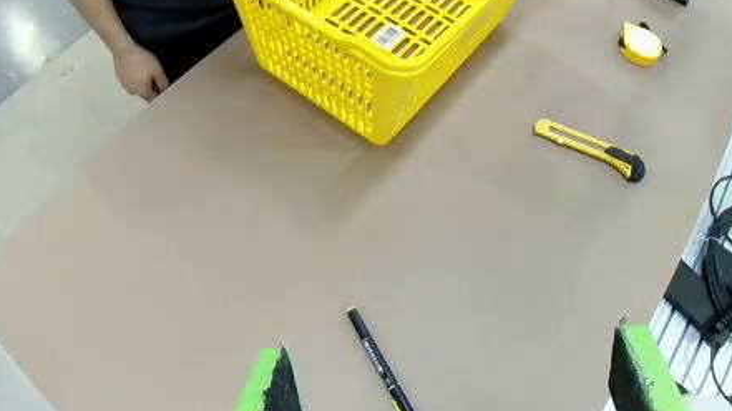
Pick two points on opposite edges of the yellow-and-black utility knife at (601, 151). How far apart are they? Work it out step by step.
Actual size ≈ 14.3 cm
Edge pixels: (539, 121), (644, 173)
Apparent size = √((644 − 539)² + (173 − 121)²) = 117 px
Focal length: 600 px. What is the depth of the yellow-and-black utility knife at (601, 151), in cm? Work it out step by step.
Distance = focal length × actual size ÷ apparent size = 600 × 14.3 ÷ 117 = 73.3 cm
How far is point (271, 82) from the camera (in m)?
0.689
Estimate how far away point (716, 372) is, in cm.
73.0
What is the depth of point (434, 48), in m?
0.502
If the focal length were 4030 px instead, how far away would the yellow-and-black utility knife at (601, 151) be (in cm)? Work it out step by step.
Distance = focal length × actual size ÷ apparent size = 4030 × 14.3 ÷ 117 = 492.6 cm
